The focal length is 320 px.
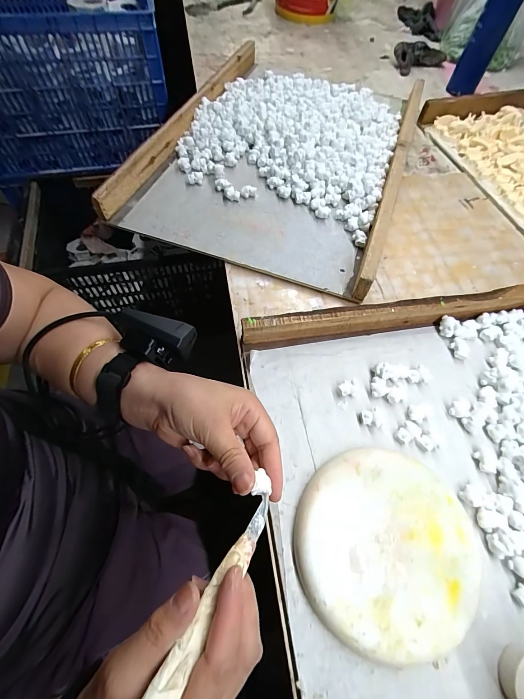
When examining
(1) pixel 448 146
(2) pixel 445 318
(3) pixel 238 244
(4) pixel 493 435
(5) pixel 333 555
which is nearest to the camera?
(5) pixel 333 555

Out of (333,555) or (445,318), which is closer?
(333,555)

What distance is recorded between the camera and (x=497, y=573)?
0.295 metres

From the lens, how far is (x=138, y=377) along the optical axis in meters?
0.269

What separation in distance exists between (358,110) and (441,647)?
78.8 centimetres

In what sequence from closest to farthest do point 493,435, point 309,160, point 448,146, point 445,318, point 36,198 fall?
point 493,435 < point 445,318 < point 309,160 < point 448,146 < point 36,198

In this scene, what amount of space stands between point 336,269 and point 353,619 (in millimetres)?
386

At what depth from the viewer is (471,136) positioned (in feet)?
2.013

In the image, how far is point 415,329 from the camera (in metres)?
0.418

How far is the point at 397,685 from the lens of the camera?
10.06 inches

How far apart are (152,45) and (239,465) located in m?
1.155

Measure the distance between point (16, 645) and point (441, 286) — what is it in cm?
63.1

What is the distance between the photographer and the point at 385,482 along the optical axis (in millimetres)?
311

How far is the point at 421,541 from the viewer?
0.288 meters

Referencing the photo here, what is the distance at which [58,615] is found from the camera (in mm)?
321

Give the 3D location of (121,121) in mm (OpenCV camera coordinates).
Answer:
(-445, -723, 1011)

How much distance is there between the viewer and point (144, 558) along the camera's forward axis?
1.299 feet

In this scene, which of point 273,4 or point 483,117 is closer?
point 483,117

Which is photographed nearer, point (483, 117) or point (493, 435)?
point (493, 435)

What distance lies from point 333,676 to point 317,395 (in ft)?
0.778

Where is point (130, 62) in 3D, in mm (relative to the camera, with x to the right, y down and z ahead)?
(-371, -807, 898)

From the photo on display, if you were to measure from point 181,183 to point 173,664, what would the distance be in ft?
1.876

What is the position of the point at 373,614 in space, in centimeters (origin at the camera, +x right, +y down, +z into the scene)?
(9.1, 21.7, 26.1)
